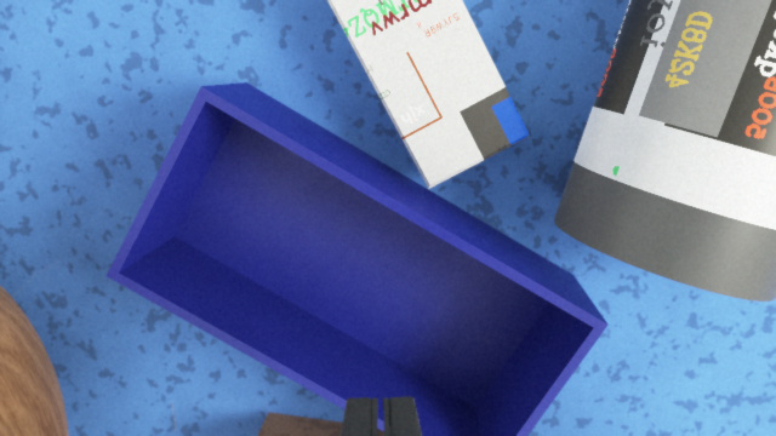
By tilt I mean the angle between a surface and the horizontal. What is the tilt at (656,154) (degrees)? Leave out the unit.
39

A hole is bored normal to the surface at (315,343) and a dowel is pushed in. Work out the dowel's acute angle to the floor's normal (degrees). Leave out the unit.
90

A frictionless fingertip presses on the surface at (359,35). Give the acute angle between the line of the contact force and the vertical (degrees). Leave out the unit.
1

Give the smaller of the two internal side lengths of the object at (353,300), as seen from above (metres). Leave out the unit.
0.05

